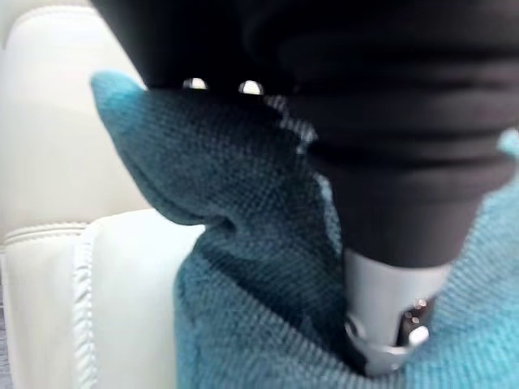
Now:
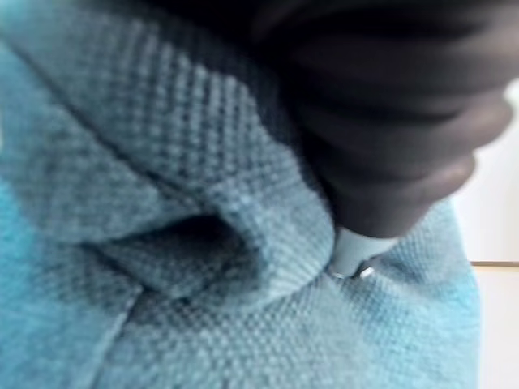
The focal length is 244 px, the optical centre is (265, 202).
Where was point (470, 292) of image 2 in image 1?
out of view
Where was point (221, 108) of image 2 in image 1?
moved
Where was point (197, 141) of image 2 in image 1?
moved
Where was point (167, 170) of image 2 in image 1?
moved
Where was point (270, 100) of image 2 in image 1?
moved
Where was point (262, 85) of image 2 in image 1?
moved
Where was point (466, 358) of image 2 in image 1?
out of view
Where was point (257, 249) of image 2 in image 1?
moved
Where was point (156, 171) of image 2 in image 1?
moved
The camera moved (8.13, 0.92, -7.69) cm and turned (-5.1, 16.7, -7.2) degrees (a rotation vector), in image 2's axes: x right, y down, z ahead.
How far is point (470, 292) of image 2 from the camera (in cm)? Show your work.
Match in image 1: out of view, so can't triangulate
Estimated depth: about 10.3 cm
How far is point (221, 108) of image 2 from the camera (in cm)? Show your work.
Match in image 1: it moved, so can't triangulate
Estimated depth: about 5.8 cm
